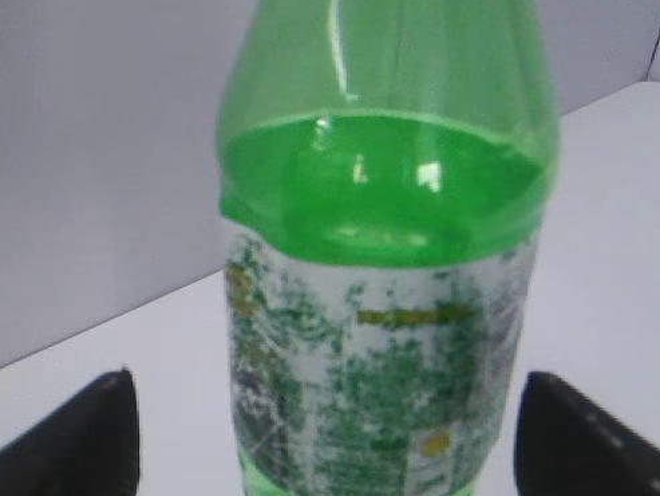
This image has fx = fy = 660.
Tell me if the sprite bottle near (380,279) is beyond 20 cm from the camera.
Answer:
no
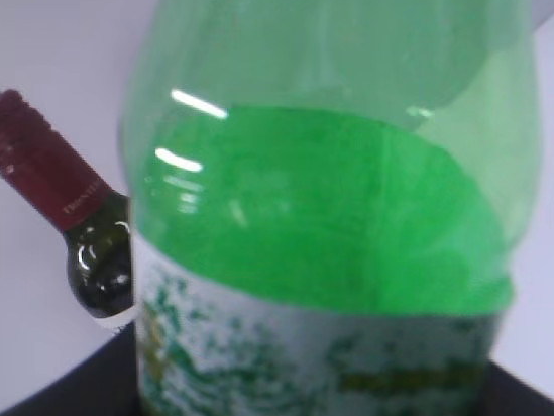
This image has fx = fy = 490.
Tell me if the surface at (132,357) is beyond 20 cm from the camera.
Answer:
no
